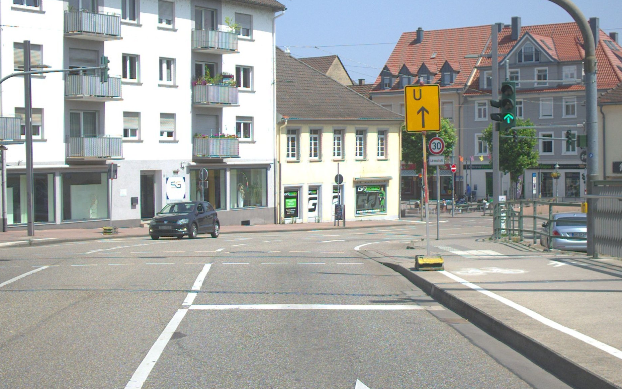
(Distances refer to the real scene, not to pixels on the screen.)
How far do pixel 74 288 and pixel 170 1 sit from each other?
42.6 metres

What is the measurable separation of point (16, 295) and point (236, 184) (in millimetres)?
46593

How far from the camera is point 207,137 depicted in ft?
197

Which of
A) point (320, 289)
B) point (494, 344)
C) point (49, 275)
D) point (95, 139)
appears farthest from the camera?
point (95, 139)

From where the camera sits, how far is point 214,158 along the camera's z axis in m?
60.8

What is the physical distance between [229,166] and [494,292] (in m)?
47.8

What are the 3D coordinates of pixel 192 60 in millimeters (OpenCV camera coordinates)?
(-6102, -6856, 59092)

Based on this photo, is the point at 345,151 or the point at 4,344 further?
the point at 345,151

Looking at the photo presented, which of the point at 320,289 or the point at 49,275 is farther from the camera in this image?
the point at 49,275

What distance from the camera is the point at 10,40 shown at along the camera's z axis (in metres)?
47.2

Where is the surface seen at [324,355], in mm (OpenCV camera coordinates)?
(117, 1414, 10189)

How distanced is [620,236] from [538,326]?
7620mm

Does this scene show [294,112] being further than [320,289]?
Yes

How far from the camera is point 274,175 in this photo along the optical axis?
6598cm

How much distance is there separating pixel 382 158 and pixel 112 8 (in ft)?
82.4

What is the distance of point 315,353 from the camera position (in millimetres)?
10162

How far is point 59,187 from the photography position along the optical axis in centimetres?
5192

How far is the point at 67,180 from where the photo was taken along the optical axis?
170ft

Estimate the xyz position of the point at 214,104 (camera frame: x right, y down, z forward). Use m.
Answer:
(-5.04, -4.69, 59.86)

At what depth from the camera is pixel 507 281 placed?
16.0 m

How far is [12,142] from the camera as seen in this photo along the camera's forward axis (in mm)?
45548

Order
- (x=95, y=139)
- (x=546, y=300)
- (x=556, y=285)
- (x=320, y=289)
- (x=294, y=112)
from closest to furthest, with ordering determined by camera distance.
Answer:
(x=546, y=300) → (x=556, y=285) → (x=320, y=289) → (x=95, y=139) → (x=294, y=112)

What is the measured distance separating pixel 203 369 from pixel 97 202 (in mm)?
46250
